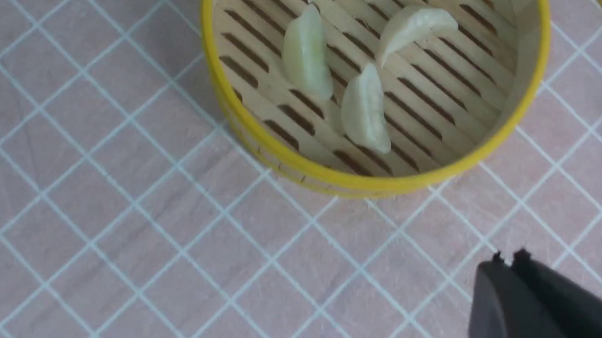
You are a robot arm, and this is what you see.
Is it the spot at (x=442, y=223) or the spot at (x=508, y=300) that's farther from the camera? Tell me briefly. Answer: the spot at (x=442, y=223)
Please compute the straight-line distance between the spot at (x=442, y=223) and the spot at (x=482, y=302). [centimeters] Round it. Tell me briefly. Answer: Estimated: 31 centimetres.
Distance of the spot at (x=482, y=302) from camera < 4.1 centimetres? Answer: nope
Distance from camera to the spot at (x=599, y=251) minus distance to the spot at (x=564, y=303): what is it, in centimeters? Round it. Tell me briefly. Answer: The spot at (x=599, y=251) sits 31 centimetres further back.
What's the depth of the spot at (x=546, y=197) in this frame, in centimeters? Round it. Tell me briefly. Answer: Roughly 41 centimetres.
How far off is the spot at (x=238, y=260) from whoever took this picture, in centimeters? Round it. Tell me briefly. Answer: Approximately 39 centimetres.
